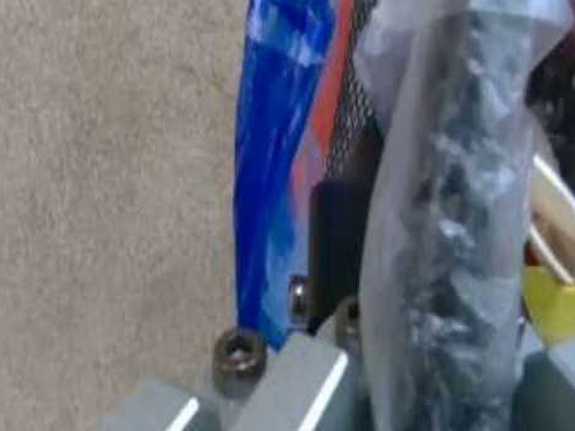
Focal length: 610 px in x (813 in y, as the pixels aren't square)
<question>Work out how far the surface at <13, 259> is from the surface at <206, 152>. Give it in cm.</question>
<answer>12.1 centimetres</answer>
<question>Work out how far the surface at <175, 243> is from the surface at <24, 16>. Give it in cm.</question>
<answer>13.4 centimetres</answer>
<question>Work out how far the surface at <47, 358> is from the surface at <8, 239>. Give it in cm.</question>
<answer>5.7 centimetres</answer>
<question>From the camera, how far is the surface at <8, 239>? Give it in cm.</question>
<answer>36.0 centimetres</answer>
<question>Find the distance between the surface at <47, 365> and the camera. Give it in cm.</question>
<answer>36.7 centimetres</answer>
<question>How far into the scene is the surface at <47, 358>, counting from the camera? Give it in cm.</question>
<answer>36.7 centimetres</answer>
<question>What's the camera's distance to the surface at <24, 16>? Give it in cm.</question>
<answer>36.2 centimetres</answer>
